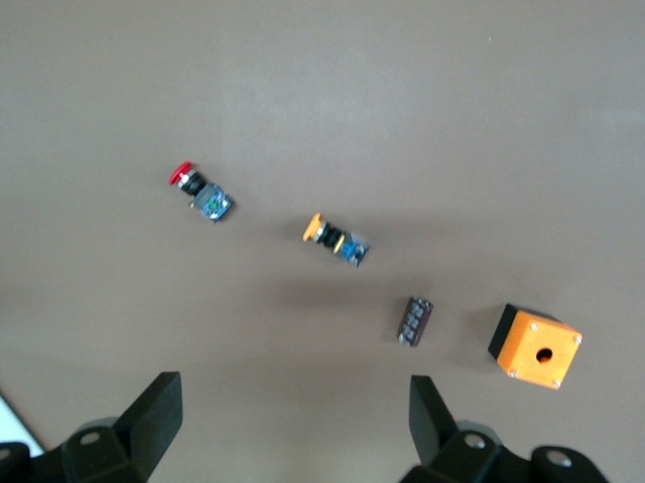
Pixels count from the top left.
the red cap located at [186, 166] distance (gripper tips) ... 38.2 centimeters.
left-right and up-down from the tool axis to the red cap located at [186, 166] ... 15.5 centimeters left, then 11.6 centimeters up.
